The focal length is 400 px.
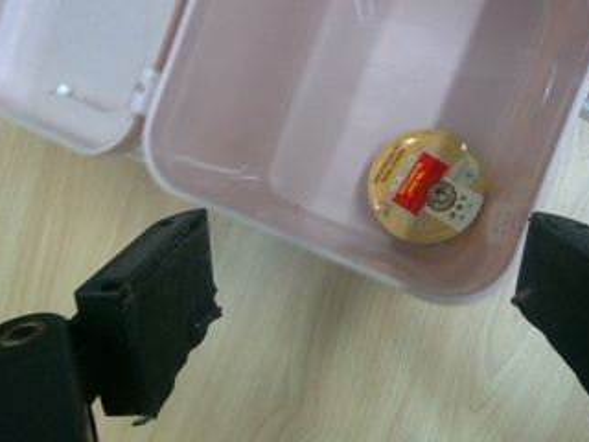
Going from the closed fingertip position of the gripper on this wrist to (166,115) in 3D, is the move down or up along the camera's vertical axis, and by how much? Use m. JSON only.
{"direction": "up", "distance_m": 0.052}

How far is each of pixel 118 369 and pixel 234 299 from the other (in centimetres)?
23.4

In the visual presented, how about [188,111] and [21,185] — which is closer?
[188,111]

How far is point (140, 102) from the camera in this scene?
0.550 ft

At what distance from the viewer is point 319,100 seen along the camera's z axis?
275mm

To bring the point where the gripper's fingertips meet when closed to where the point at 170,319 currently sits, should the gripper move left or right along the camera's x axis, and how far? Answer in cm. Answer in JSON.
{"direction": "left", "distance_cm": 4.4}

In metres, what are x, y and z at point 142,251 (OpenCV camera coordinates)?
(-0.029, 0.006, 0.081)

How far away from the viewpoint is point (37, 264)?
35.6 centimetres

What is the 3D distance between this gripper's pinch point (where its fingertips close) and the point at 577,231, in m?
0.052

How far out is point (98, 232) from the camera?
0.338m

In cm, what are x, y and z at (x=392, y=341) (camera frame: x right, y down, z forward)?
(6.7, 8.2, 26.7)

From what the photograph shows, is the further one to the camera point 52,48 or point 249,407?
point 249,407

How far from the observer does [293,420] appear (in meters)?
0.289

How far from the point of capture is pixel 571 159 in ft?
0.768

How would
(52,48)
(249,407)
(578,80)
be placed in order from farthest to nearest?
(249,407)
(52,48)
(578,80)

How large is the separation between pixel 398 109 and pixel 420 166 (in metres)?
0.042

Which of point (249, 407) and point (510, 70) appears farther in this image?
point (249, 407)

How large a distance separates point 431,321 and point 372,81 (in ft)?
0.542

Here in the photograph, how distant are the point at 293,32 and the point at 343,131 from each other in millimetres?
70

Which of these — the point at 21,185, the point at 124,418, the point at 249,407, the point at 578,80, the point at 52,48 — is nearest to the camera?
the point at 578,80

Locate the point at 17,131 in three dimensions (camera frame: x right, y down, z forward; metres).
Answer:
(-0.234, -0.076, 0.360)

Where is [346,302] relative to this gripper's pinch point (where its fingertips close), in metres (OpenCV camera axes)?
(0.017, 0.050, 0.164)

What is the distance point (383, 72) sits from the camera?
26.2cm

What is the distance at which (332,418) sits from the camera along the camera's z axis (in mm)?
281

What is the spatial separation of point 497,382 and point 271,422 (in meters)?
0.162

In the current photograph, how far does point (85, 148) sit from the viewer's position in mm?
191

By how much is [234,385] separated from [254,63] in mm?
226
